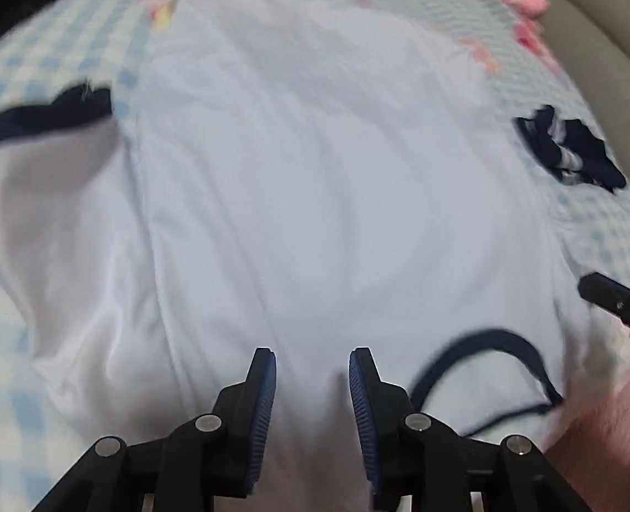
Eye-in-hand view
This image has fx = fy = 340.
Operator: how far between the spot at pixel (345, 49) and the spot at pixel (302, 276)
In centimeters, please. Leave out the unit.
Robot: 27.2
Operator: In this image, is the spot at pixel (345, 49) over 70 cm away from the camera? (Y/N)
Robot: N
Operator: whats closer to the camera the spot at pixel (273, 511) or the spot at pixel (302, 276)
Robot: spot at pixel (273, 511)
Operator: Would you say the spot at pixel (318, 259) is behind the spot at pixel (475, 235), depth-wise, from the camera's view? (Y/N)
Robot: N
